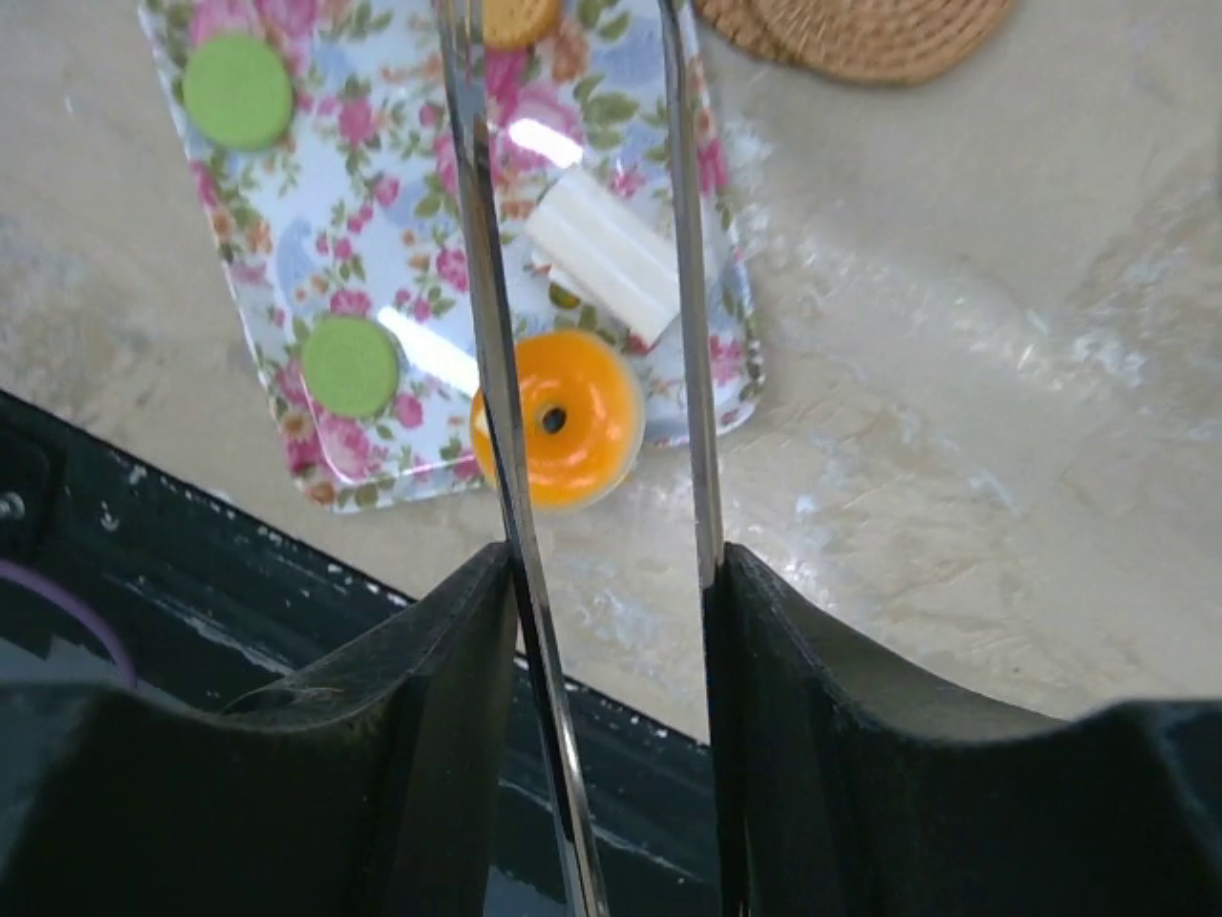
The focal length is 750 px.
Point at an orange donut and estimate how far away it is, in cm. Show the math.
Location: (583, 400)
Opposite edges: (575, 331), (592, 500)
Apparent size = √((592 − 575)² + (500 − 331)²) = 170 px
Physical size ≈ 6.4 cm
Distance from the camera = focal length × physical size / apparent size = 750 × 6.4 / 170 = 28.2 cm
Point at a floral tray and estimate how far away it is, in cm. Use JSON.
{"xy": [337, 220], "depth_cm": 31.7}
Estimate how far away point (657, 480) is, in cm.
32.3
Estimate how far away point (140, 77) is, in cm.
32.2
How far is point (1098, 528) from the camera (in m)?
0.295
